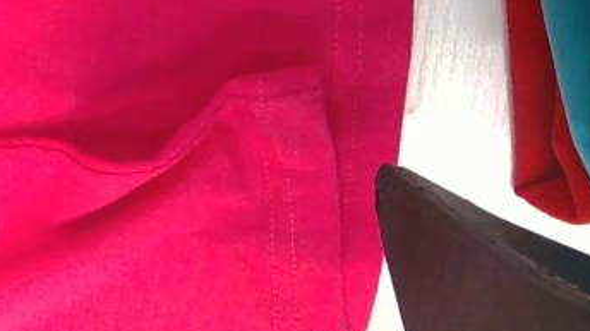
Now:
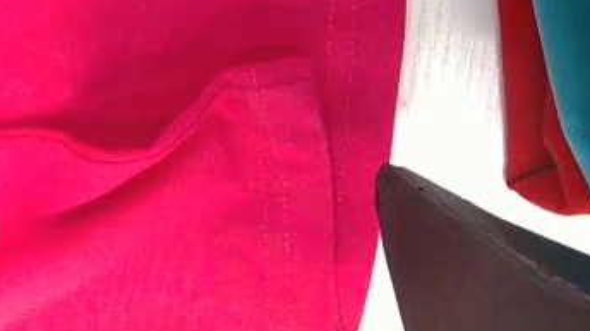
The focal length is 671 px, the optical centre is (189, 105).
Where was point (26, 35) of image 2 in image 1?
[28, 44]
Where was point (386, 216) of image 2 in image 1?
on the gripper
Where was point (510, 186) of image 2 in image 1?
[518, 193]
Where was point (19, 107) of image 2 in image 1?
[22, 116]
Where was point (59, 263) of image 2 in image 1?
[63, 272]
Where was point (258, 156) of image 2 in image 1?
[263, 165]
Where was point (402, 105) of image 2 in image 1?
[409, 112]
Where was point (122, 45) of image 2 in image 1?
[125, 54]
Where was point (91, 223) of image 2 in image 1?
[95, 233]
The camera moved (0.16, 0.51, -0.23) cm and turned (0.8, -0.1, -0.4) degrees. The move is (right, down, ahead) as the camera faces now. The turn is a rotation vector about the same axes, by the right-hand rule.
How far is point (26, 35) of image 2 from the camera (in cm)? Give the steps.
Match in image 1: (28, 44)
Lens distortion: small
Corrected for the turn = (28, 44) rotated by (-0.8, 0.1, 0.4) degrees = (30, 52)
Shift in y = 52 − 35 = 17 px
Pixels from centre = 52 − 105 = -53 px
Depth = (focal length × move down − pixels from centre × move ahead) ÷ shift = (671 × 0.51 − (-53) × (-0.23)) ÷ 17 = (342.21 − 12.19) ÷ 17 = 330.02 ÷ 17 = 19.4 cm
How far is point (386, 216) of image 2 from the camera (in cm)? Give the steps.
Match in image 1: it moves with the camera, so can't triangulate
Depth by eye ≈ 14.4 cm
